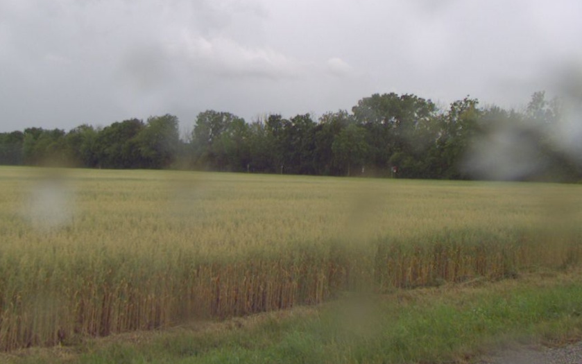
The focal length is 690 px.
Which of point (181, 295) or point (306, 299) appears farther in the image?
point (306, 299)

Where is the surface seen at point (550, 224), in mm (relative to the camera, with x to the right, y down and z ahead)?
(5404, 860, 15179)

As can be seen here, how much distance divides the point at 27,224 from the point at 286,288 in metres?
3.91

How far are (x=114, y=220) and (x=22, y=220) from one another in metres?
1.43

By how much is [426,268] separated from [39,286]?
6887 mm

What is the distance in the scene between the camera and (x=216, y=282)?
903 centimetres

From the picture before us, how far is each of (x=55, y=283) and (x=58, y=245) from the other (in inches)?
45.2

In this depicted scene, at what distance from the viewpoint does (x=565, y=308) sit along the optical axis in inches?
325

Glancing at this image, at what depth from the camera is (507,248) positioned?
13549 mm

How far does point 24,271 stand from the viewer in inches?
278

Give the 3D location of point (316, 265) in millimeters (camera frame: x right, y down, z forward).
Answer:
(354, 1162, 10060)

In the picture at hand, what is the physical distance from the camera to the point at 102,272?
7715 mm

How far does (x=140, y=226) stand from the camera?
1081 cm

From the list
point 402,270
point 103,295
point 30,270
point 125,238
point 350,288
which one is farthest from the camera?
point 402,270

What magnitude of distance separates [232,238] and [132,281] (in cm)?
213

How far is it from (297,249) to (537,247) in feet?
23.5

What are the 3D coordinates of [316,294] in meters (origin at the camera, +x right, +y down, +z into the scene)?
(0.35, 1.55, 10.00)

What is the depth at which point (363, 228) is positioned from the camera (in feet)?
39.0

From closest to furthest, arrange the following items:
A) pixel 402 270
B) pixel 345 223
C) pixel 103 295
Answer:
pixel 103 295, pixel 402 270, pixel 345 223

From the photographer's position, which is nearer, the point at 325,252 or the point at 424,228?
the point at 325,252

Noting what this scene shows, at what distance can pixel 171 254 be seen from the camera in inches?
336

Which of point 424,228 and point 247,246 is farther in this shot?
point 424,228

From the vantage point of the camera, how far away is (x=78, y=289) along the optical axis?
743cm
